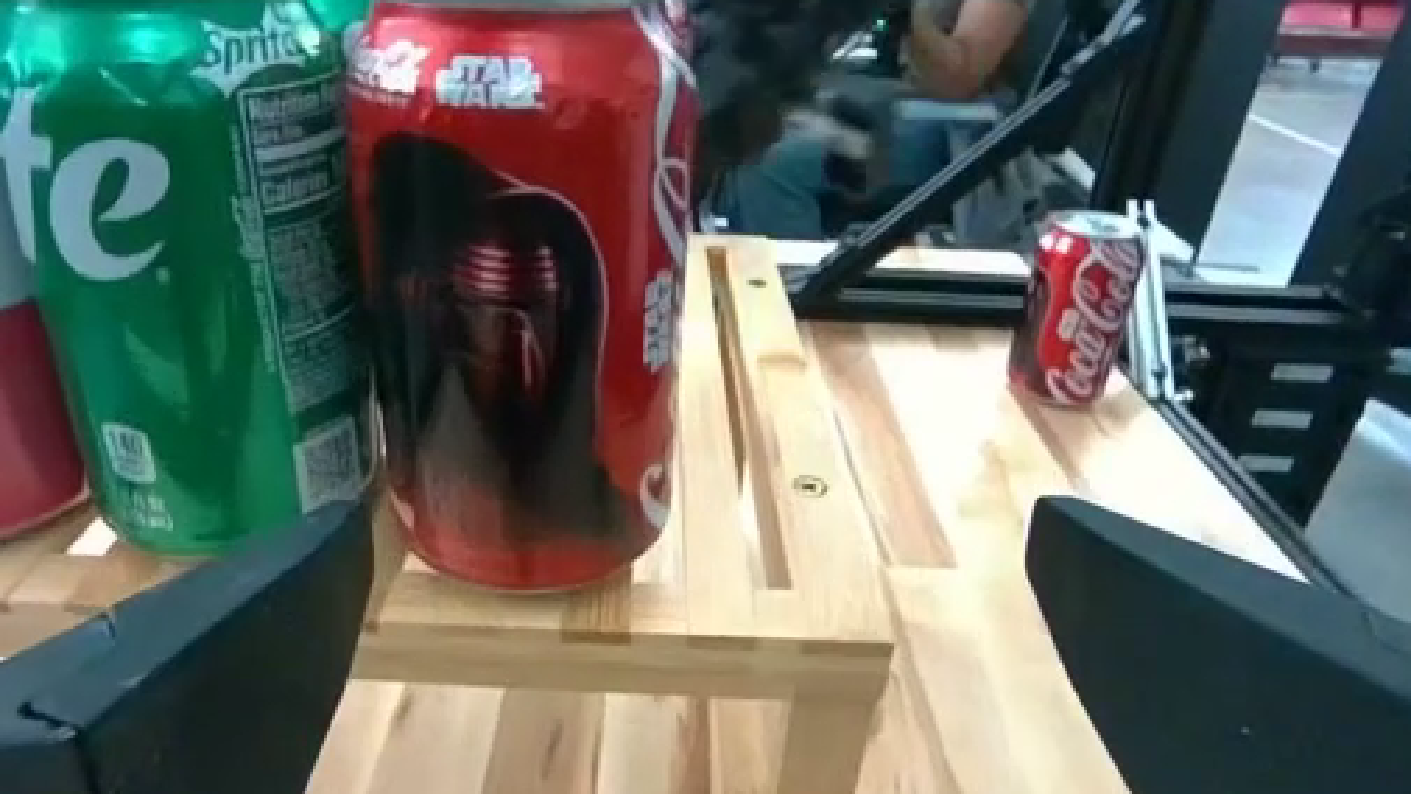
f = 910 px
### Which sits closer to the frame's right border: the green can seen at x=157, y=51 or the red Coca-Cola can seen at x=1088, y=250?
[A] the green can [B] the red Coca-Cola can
[B] the red Coca-Cola can

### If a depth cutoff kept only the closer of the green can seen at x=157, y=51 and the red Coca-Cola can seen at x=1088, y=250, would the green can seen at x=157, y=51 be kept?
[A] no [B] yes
[B] yes

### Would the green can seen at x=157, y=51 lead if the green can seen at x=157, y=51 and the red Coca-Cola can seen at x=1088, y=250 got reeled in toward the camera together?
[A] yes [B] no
[A] yes

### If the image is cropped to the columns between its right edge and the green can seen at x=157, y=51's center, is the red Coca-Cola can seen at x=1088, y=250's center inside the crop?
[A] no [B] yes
[B] yes

